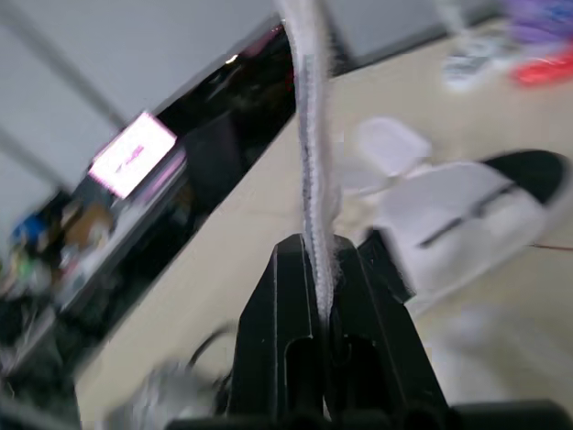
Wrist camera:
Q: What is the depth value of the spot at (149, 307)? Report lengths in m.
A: approx. 0.643 m
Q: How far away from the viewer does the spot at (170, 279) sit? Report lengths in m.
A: approx. 0.674 m
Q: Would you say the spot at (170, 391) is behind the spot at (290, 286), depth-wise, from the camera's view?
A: yes
